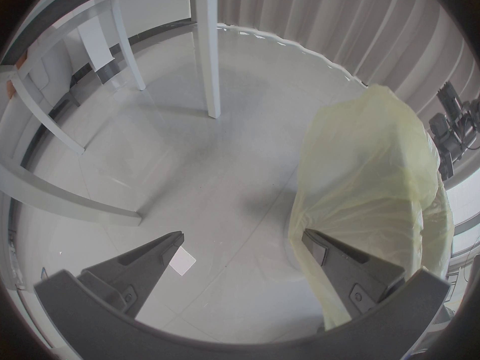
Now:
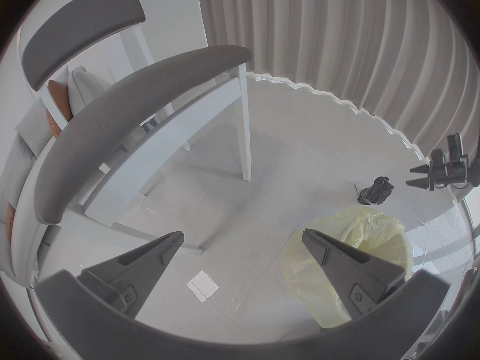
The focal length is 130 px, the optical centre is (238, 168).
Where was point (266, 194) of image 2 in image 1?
[241, 137]
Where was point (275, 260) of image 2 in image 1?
[254, 234]
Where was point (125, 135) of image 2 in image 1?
moved
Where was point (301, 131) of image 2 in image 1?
[289, 77]
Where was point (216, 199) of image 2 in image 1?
[167, 143]
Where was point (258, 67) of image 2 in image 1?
[243, 20]
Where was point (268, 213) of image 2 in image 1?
[243, 162]
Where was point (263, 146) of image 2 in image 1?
[240, 83]
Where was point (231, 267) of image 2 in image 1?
[184, 245]
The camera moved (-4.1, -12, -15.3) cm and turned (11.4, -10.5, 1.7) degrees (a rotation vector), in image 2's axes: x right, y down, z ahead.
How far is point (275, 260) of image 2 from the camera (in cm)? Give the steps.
Match in image 1: (254, 234)
Lens distortion: too large to triangulate
Depth by eye ~ 35.8 cm
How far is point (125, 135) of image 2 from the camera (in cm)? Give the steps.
Match in image 1: it moved, so can't triangulate
Depth by eye ~ 8.5 cm
